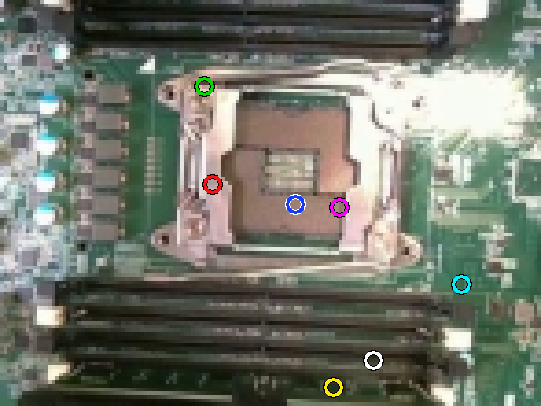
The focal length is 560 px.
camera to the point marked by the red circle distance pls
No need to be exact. 8 inches.
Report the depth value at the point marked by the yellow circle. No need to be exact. 8 inches.
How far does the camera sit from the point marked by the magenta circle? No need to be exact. 8 inches.
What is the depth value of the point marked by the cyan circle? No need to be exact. 8 inches.
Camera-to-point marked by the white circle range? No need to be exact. 8 inches.
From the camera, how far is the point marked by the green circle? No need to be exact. 8 inches.
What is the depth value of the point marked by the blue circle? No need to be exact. 8 inches.
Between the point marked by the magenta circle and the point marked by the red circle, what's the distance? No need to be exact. 2 inches.
